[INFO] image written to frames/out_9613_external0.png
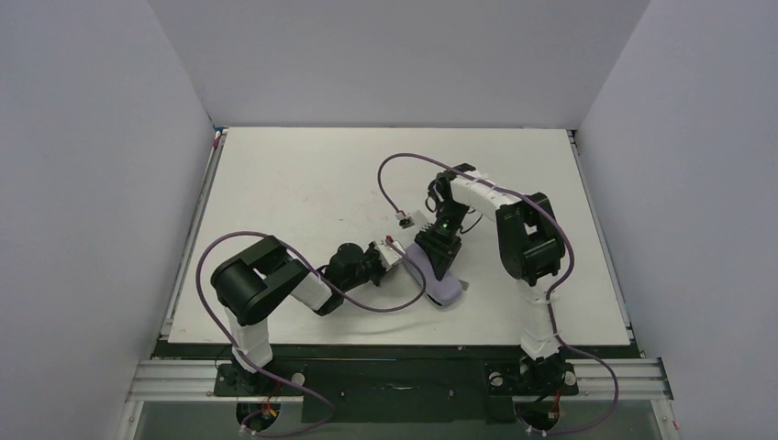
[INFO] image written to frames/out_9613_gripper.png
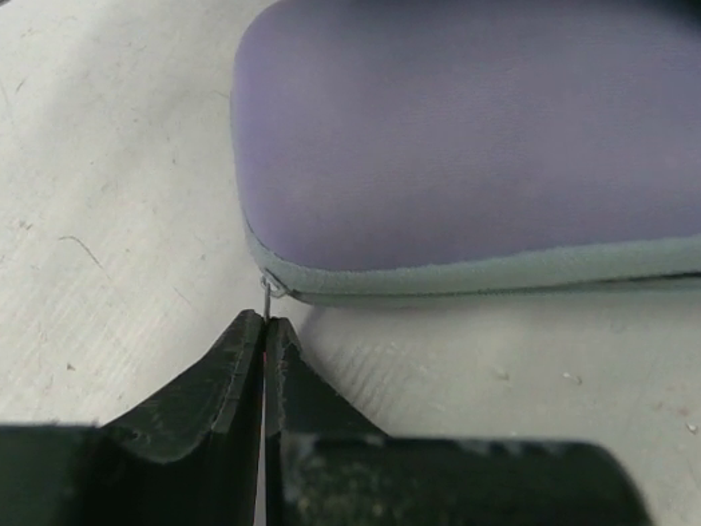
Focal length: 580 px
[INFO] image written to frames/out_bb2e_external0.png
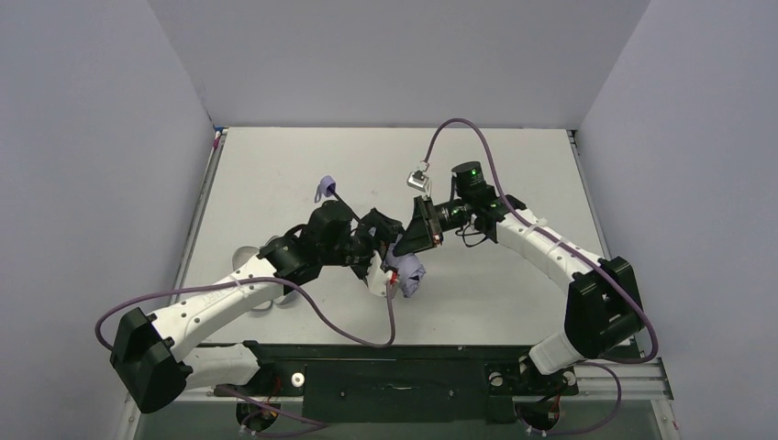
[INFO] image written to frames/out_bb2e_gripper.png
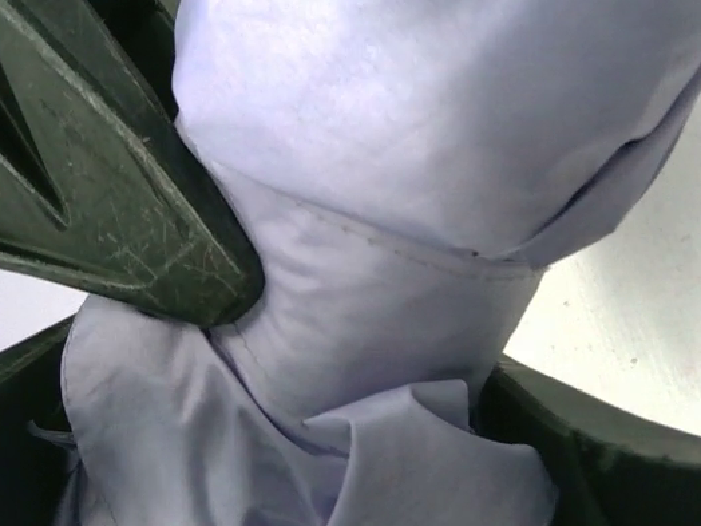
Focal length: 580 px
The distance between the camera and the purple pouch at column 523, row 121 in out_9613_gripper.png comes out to 119 millimetres.
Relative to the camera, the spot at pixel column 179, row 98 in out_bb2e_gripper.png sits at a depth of 72 millimetres.
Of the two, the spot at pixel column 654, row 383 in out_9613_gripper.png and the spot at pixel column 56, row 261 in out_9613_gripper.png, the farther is the spot at pixel column 56, row 261 in out_9613_gripper.png.
